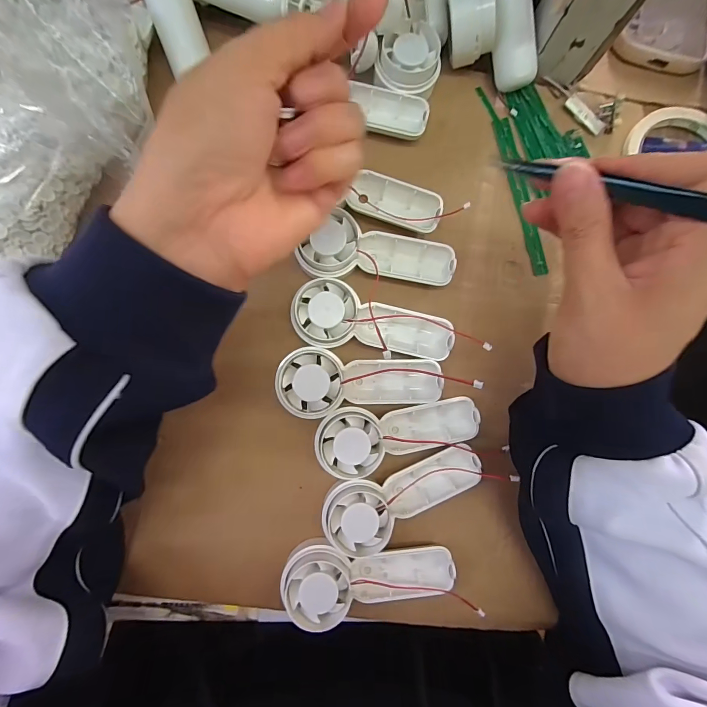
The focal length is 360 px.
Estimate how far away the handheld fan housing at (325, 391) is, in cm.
24.8
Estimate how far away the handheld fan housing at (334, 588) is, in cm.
23.9
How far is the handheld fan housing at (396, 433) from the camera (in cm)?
24.8
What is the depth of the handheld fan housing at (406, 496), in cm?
24.5
